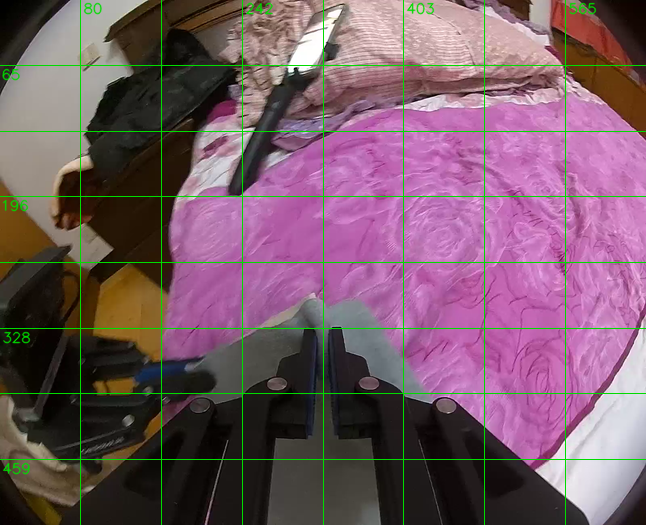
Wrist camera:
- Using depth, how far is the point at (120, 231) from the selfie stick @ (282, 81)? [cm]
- 59.8 cm
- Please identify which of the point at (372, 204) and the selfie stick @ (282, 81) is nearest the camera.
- The point at (372, 204)
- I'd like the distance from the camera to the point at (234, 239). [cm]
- 20.9 cm
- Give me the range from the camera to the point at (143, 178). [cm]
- 46.0 cm
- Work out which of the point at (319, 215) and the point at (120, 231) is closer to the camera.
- The point at (319, 215)
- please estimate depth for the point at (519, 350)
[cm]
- 12.4 cm
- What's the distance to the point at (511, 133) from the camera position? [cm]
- 24.1 cm
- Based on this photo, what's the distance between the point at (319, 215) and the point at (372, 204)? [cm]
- 4.9 cm
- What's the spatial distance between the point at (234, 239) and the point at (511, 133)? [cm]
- 39.3 cm
